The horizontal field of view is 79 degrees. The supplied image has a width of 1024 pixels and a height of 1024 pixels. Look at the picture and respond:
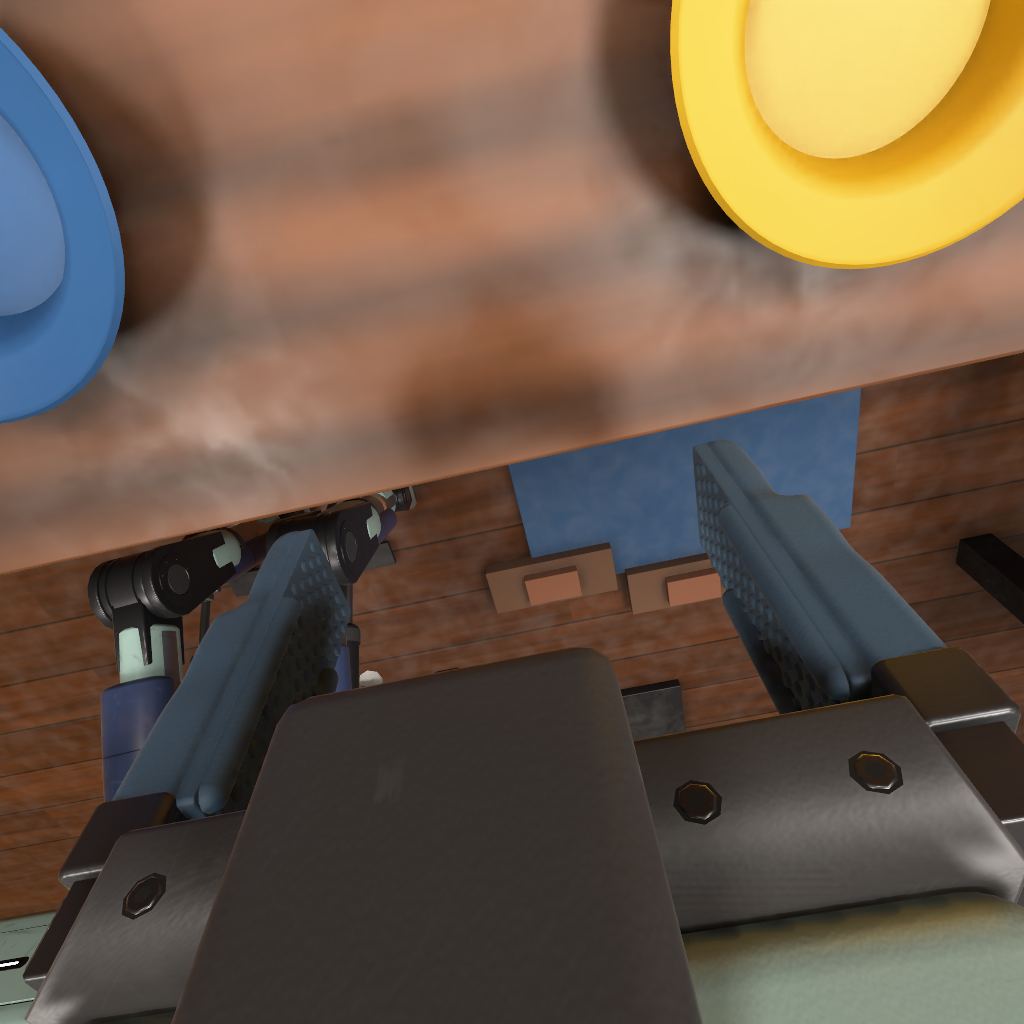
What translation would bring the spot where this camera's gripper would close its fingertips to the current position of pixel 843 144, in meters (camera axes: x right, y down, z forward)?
(0.082, -0.096, -0.006)

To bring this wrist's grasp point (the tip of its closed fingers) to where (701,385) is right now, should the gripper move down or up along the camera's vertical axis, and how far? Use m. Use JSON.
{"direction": "up", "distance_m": 0.044}

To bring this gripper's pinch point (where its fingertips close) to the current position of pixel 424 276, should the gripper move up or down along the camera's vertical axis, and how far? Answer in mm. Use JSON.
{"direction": "up", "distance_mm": 70}

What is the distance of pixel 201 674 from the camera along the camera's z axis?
0.114 m

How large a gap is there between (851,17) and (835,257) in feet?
0.170

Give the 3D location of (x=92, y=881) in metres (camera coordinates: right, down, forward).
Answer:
(-0.056, 0.050, 0.083)

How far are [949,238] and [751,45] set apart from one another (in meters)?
0.064

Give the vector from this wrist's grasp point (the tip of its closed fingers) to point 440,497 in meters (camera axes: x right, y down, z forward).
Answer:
(-0.128, -0.032, 0.953)

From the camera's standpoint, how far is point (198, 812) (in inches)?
3.63

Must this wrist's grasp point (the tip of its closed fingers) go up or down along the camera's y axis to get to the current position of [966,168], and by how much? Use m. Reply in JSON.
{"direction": "up", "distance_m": 0.084}

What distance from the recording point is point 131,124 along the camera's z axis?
149mm

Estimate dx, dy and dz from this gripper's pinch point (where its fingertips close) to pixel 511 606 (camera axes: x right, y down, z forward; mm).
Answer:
(0, 178, 1044)

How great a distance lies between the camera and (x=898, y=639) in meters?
0.086

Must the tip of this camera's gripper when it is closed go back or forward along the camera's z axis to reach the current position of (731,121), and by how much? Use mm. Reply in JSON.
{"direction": "back", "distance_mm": 24}

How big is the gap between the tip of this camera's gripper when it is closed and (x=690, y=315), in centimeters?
8.3

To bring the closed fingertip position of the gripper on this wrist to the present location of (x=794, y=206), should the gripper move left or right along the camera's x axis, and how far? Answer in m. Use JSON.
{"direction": "right", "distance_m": 0.066}

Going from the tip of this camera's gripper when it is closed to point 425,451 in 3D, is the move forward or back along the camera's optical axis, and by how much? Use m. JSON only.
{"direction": "forward", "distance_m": 0.038}

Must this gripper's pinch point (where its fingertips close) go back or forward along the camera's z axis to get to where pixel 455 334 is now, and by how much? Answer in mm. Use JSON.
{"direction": "forward", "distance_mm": 20}

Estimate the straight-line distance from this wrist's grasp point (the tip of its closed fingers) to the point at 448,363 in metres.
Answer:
0.058

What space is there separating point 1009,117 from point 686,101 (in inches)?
2.96
